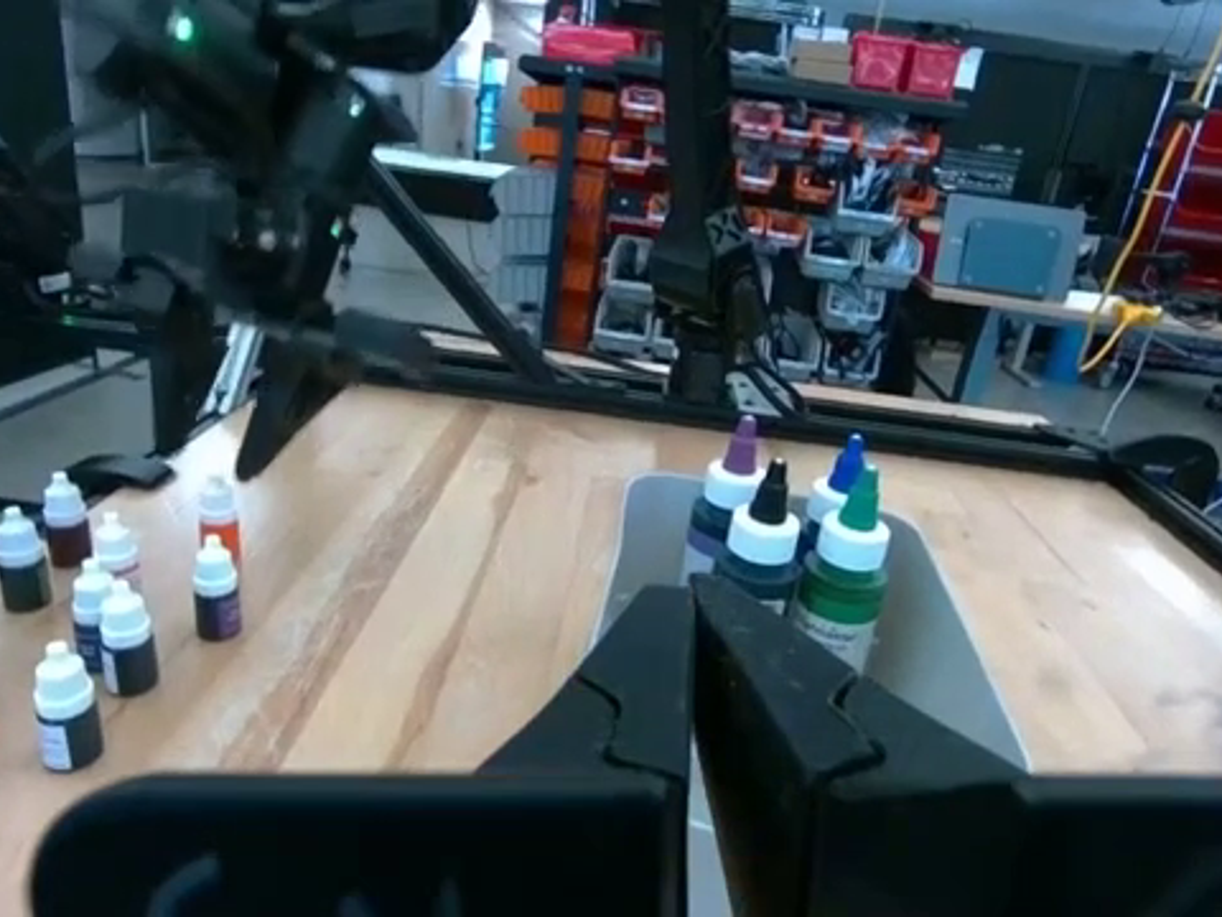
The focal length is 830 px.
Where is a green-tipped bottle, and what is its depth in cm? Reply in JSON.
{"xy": [838, 602], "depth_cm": 33.4}
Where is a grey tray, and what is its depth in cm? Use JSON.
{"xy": [922, 666], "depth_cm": 33.1}
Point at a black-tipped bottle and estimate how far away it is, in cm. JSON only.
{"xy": [759, 564], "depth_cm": 32.8}
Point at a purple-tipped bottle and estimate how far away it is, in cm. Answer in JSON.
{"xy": [737, 472], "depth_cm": 36.4}
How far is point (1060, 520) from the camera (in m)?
0.621
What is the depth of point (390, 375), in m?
0.716
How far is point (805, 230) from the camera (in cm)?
221.0
